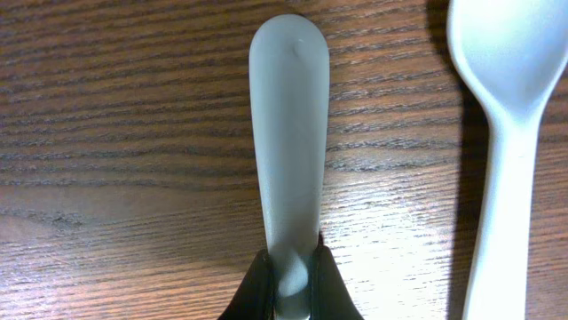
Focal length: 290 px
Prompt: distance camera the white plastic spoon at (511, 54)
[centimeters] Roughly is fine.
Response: 7 centimetres

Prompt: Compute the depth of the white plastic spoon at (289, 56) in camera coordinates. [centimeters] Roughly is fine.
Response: 7 centimetres

